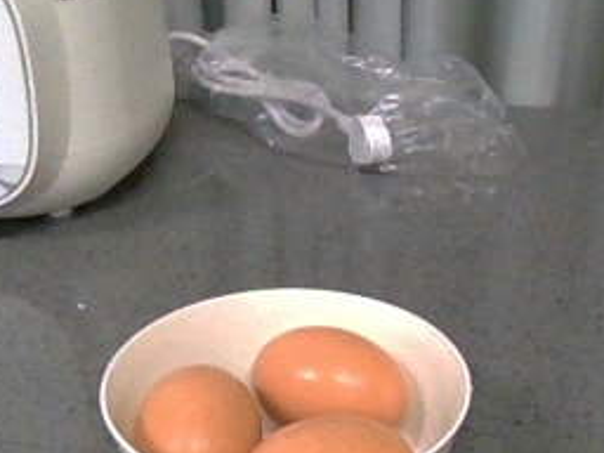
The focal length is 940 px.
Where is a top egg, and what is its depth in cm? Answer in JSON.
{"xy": [314, 371], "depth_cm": 32.2}
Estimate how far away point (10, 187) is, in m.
0.473
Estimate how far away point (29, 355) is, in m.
0.405
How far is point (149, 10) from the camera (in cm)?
52.9
